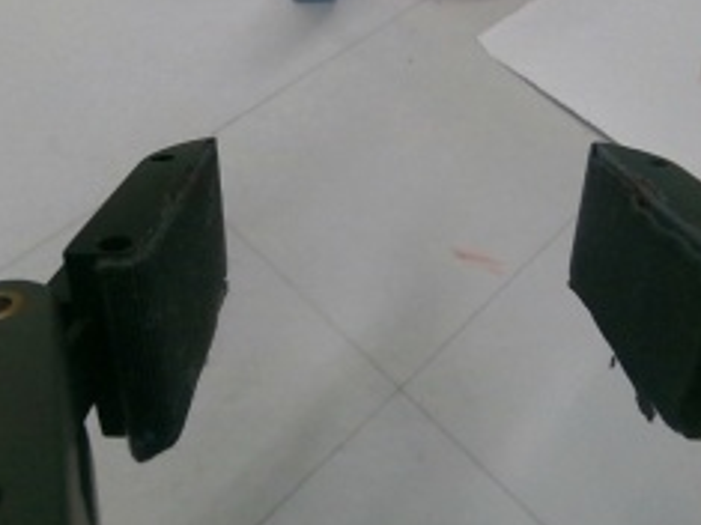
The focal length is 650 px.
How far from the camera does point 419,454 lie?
144 mm

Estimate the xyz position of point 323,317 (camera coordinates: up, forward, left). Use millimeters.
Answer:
(-14, 161, 7)

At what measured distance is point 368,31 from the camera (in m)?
0.215

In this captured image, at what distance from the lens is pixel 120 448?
0.473ft

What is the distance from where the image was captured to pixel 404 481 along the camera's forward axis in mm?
141

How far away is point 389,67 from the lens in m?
0.207

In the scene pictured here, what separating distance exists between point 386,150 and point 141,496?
11.1cm

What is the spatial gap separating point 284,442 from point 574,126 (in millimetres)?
126

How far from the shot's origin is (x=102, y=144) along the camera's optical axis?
18.8cm

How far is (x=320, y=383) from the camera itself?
0.152m

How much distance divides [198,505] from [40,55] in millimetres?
152

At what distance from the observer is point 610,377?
0.155 metres

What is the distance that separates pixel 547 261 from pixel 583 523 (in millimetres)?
65

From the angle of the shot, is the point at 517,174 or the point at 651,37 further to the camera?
the point at 651,37

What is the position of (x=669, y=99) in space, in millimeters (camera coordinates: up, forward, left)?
(51, 201, -100)

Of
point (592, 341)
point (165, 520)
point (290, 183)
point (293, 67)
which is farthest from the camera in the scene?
point (293, 67)

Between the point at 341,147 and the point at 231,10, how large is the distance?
7.2 centimetres

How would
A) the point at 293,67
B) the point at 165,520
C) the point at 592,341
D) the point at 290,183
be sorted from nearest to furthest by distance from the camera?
the point at 165,520, the point at 592,341, the point at 290,183, the point at 293,67

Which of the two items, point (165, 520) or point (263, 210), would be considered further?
point (263, 210)

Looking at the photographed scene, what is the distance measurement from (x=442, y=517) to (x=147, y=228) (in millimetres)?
92

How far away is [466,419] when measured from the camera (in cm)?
14.8

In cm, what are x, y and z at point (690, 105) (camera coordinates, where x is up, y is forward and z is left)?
(4.9, 20.0, -10.7)
